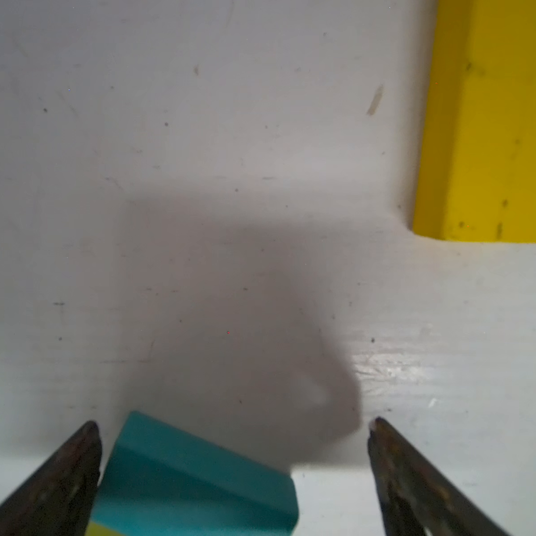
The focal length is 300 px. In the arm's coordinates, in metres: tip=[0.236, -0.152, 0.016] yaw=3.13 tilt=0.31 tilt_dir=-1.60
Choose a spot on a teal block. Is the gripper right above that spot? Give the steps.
Teal block: at (194, 477)
Where the gripper would land: (231, 417)
Offset right in the picture ~ -0.012 m
Offset up in the picture ~ -0.008 m
Picture right, in the arm's axes = (cos(yaw), sin(yaw)) = (cos(3.13), sin(3.13)) = (-1.000, 0.012)
Picture up, in the arm's axes = (-sin(yaw), cos(yaw)) = (-0.012, -1.000)
Move = offset right * picture right + offset up * picture up = -0.012 * (-1.000, 0.012) + (-0.008) * (-0.012, -1.000) = (0.012, 0.008) m
New position = tip + move = (0.236, -0.152) + (0.012, 0.008) = (0.248, -0.144) m
Distance to move = sqrt(0.012**2 + 0.008**2) = 0.014 m
Lined up (within 0.02 m)? 0.014 < 0.02, so yes
